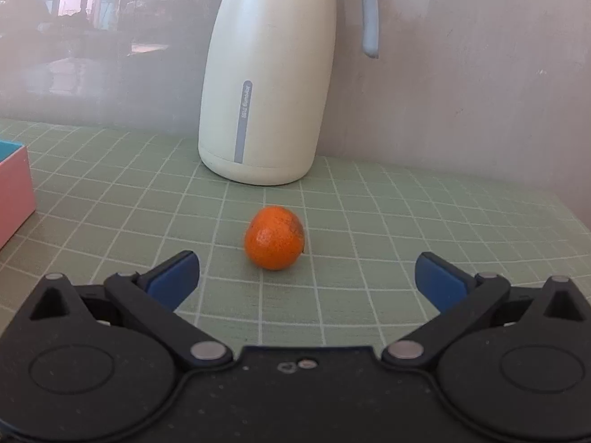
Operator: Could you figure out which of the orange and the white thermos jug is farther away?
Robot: white thermos jug
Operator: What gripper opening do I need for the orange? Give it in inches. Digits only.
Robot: 1.5
